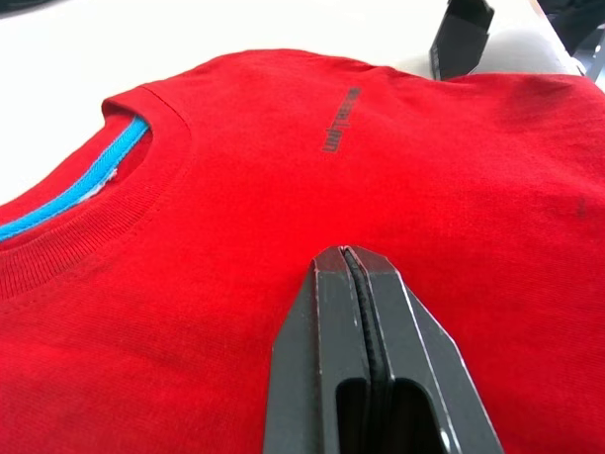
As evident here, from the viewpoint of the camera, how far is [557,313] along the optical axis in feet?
0.30

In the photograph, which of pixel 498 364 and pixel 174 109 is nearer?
pixel 498 364

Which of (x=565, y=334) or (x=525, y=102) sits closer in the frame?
(x=565, y=334)

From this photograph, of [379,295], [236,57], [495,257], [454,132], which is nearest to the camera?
[379,295]

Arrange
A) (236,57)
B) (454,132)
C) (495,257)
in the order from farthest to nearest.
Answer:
(236,57) > (454,132) > (495,257)

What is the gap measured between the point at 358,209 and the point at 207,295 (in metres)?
0.05

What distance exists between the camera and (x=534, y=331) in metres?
0.09

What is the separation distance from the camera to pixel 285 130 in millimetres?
145

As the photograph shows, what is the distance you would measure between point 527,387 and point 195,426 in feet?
0.22

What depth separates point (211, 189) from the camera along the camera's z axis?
0.12 m

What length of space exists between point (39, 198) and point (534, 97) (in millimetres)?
193

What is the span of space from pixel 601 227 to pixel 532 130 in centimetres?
5.3

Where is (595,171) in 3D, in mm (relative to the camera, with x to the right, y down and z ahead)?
(93, -18, 122)

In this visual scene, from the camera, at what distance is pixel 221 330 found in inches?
3.58

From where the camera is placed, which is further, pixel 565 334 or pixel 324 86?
pixel 324 86

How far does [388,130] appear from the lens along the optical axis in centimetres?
14.2

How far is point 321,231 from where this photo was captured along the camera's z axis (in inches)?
4.32

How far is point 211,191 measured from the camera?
0.403 ft

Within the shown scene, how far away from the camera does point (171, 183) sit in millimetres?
127

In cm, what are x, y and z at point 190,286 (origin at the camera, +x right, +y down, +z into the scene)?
(-2.9, 1.5, 9.9)

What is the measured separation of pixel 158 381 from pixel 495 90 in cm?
17.1

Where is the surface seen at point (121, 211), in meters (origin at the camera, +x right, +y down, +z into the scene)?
(-0.057, -0.005, 0.121)

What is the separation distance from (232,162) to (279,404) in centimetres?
9.1
